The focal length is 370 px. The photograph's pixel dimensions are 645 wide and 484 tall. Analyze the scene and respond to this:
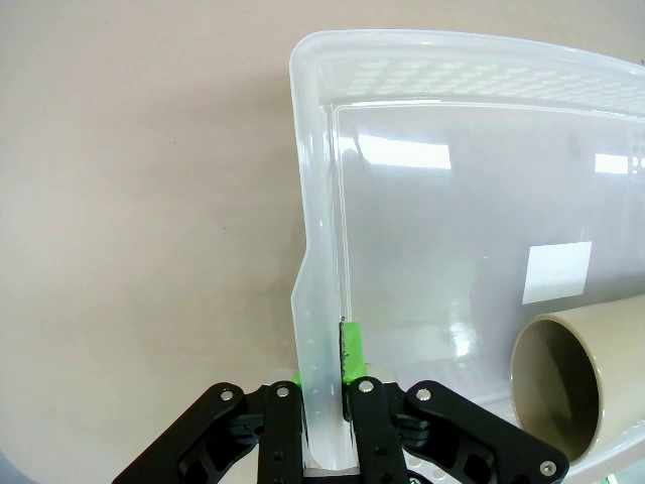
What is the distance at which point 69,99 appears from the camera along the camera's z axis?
0.169 m

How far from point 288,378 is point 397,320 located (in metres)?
0.093

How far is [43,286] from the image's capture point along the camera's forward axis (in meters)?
0.207

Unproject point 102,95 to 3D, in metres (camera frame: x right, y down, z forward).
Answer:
(-0.125, -0.086, 0.169)

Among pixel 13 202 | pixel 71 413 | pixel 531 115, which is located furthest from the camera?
pixel 71 413

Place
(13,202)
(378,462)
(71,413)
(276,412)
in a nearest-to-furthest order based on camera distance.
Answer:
(378,462) < (276,412) < (13,202) < (71,413)

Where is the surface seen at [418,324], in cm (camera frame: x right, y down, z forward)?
(5.3, 4.2, 19.3)

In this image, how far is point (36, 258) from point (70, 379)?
10.4 cm

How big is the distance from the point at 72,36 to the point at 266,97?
5.34 inches

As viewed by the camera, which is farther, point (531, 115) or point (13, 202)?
point (13, 202)

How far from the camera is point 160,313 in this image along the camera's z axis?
208mm

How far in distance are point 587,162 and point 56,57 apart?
0.322m

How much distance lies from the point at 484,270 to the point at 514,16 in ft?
0.465

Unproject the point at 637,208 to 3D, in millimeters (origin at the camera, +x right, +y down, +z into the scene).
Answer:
(205, -25, 173)

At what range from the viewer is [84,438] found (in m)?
0.255

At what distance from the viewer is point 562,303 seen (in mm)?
187

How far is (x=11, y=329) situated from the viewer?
223mm

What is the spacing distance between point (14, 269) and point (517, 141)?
0.341 meters

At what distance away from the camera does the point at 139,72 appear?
6.52 inches

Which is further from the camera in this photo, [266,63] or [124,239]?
[124,239]

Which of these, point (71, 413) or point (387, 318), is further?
point (71, 413)

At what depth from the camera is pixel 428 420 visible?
0.094 meters

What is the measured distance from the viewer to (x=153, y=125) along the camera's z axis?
0.572 feet
